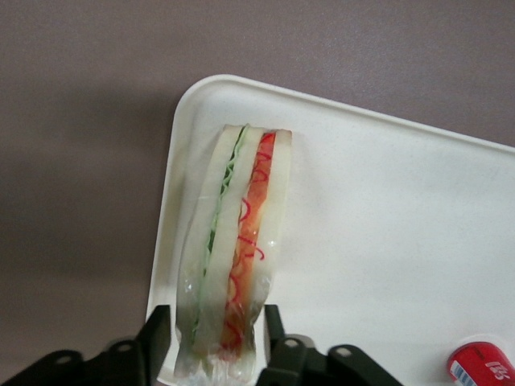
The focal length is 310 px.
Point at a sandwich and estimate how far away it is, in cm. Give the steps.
Location: (233, 232)
Endpoints: (184, 249), (275, 263)
Size in pixels = sqrt((275 - 184)^2 + (263 - 249)^2) = 92 px
Real size ≈ 4.7 cm
Distance from the camera = focal length * real size / size in pixels = 310 * 4.7 / 92 = 15.8 cm
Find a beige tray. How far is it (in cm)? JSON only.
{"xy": [385, 209], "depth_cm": 23.6}
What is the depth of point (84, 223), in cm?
23.9
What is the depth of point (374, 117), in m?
0.215
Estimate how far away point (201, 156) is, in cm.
22.1
